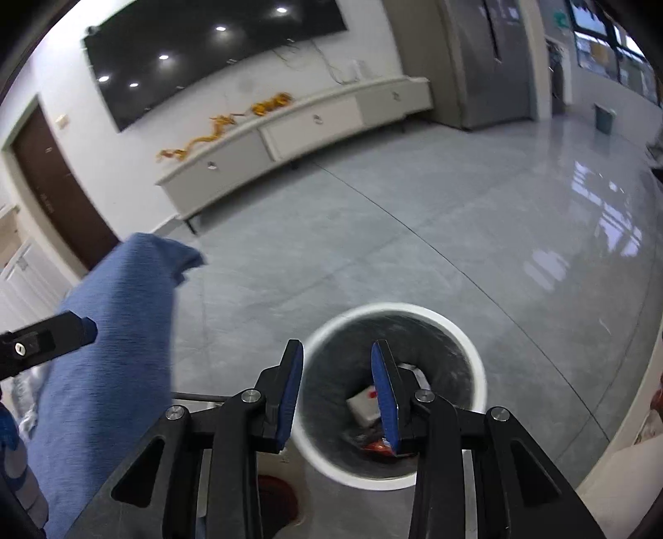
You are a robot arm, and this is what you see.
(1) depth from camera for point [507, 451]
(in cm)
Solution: 4.9 centimeters
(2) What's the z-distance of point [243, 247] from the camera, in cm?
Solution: 105.5 centimeters
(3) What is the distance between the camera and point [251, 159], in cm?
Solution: 123.2 centimeters
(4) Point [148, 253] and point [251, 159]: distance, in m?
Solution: 1.127 meters
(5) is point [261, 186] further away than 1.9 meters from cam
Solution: no
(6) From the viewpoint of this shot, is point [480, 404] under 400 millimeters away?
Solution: yes
